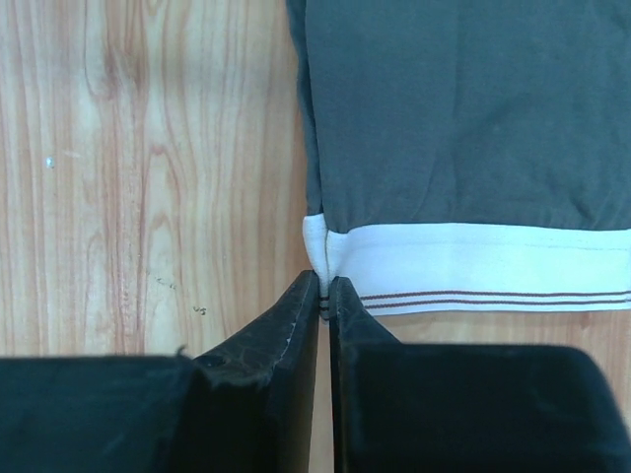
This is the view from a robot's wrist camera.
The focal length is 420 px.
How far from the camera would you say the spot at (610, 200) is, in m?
About 0.175 metres from the camera.
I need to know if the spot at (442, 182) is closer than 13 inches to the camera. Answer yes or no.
Yes
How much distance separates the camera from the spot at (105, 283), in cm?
Estimated at 15.1 centimetres.
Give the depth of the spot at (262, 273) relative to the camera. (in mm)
The camera is 161 millimetres from the spot at (262, 273).
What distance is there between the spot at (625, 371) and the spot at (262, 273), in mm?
Roughly 184 millimetres in a straight line.
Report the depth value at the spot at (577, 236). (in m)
Somewhere near 0.176 metres.
